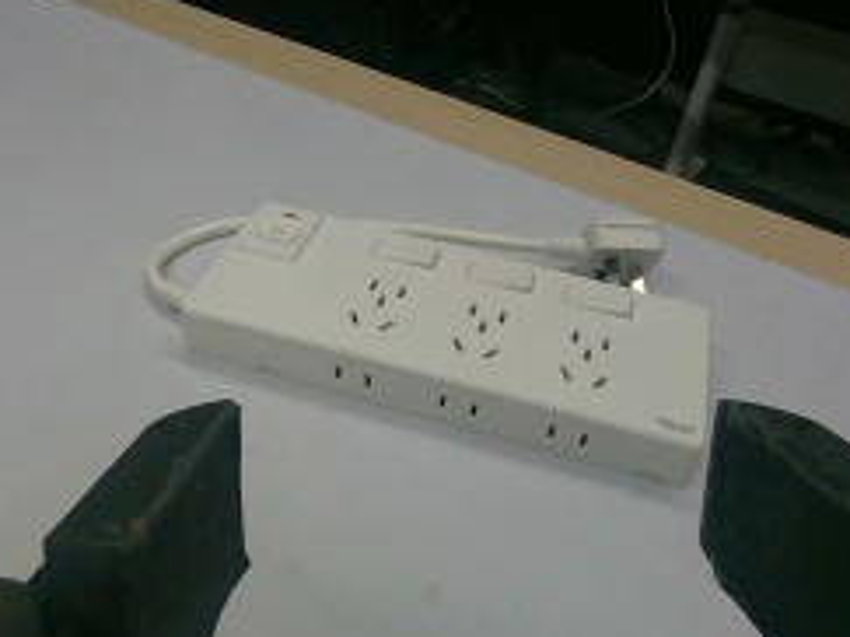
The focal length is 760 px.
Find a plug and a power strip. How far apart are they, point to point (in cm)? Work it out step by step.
Plug: at (624, 239), depth ≈ 35.3 cm
Power strip: at (543, 358), depth ≈ 30.4 cm
Difference in the image plane ≈ 7.4 cm
Depth difference = 35.3 - 30.4 = 4.9 cm
Straight-line distance = sqrt(difference in the image plane^2 + depth difference^2) = sqrt(7.4^2 + 4.9^2) = 8.9 cm
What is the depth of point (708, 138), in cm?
196.8
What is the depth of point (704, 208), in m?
0.49
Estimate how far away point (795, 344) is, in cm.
36.0
